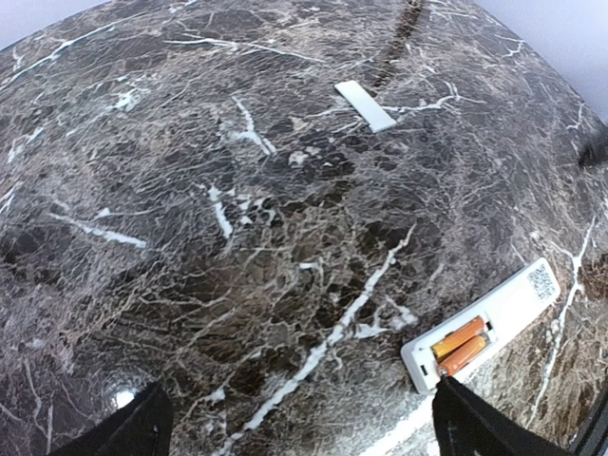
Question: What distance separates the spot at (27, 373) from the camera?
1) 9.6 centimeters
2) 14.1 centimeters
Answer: 2) 14.1 centimeters

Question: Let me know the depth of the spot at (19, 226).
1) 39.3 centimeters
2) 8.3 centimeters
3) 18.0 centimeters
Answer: 3) 18.0 centimeters

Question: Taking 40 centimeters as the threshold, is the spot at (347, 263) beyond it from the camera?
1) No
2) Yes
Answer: 1) No

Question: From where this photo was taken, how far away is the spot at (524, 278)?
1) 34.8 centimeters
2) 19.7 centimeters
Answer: 2) 19.7 centimeters

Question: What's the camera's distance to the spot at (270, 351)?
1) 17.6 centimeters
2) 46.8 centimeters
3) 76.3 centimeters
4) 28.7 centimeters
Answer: 1) 17.6 centimeters

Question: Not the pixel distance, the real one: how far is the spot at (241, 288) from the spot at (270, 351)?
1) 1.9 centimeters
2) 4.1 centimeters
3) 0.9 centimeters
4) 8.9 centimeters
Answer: 2) 4.1 centimeters

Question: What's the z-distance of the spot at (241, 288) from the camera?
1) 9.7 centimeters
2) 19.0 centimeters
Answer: 2) 19.0 centimeters

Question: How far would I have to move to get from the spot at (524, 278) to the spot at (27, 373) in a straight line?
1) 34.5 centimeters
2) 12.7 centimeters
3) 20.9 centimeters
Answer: 1) 34.5 centimeters

